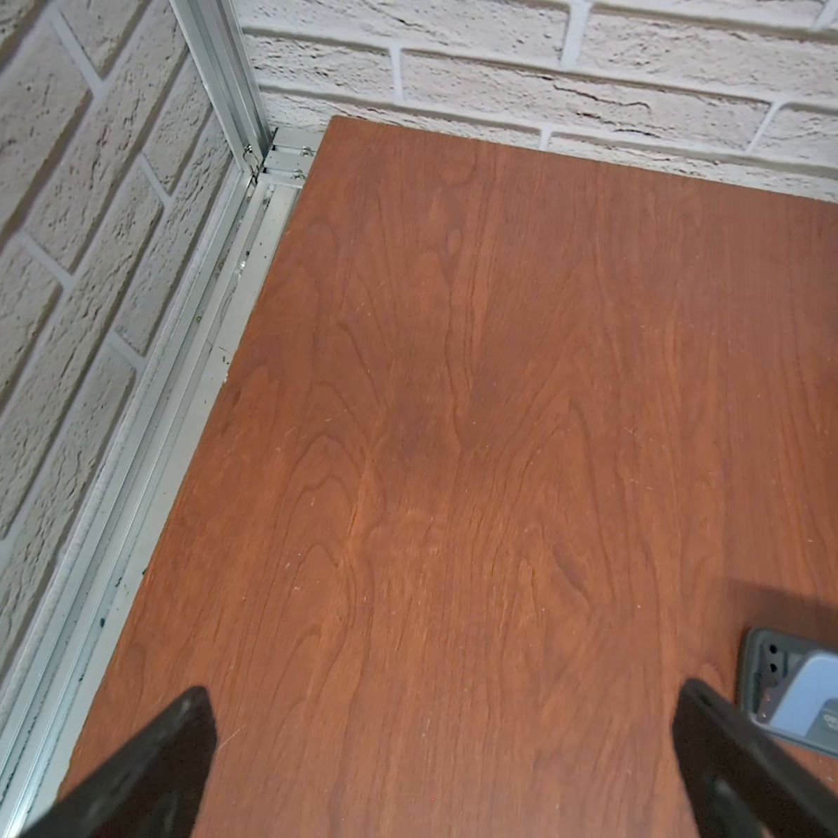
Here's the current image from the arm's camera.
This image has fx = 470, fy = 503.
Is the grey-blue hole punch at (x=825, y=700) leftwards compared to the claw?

no

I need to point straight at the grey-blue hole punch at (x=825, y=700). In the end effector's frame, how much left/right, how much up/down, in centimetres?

20.5 centimetres to the right / 15.0 centimetres down

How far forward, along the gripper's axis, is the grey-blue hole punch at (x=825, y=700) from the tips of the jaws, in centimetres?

approx. 10.5 centimetres

